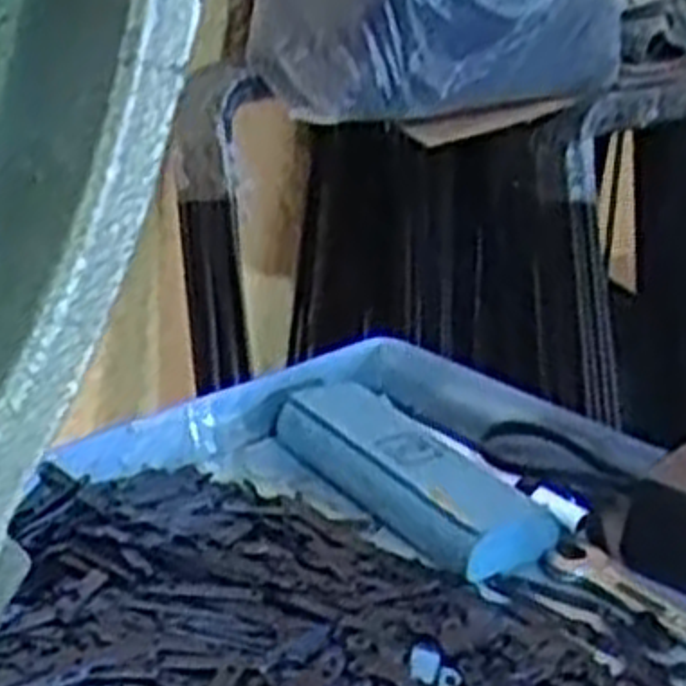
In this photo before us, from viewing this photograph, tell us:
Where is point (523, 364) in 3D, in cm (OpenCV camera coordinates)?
(21.2, 2.7, 167.5)

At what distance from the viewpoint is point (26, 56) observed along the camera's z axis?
0.220 m

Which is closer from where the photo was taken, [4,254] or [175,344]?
[4,254]

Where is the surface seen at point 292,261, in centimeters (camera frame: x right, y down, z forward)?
(-6.8, -10.8, 186.2)

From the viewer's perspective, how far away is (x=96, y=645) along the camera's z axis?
53.6 centimetres

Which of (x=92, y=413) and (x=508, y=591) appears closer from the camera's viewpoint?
(x=508, y=591)

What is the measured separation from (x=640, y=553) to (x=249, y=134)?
1200 millimetres

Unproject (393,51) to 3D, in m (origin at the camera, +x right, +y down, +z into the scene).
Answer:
(0.047, -0.283, 1.381)

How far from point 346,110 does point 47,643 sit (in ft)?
3.147

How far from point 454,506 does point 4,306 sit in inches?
18.59

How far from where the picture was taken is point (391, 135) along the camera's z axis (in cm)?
162.1

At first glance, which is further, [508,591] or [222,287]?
[222,287]

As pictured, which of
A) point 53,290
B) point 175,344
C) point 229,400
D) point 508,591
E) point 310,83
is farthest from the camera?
point 175,344

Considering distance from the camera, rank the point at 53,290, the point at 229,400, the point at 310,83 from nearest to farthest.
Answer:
1. the point at 53,290
2. the point at 229,400
3. the point at 310,83

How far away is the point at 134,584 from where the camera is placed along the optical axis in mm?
585

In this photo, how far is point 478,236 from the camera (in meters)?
1.660

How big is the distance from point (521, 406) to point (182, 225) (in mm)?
884

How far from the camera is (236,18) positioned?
1.571m

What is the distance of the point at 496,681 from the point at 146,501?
19.1 cm

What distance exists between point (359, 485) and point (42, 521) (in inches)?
6.57

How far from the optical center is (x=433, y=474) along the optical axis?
2.259 ft

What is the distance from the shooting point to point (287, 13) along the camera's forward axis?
144.3 cm

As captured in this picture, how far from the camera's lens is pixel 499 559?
66.2 centimetres
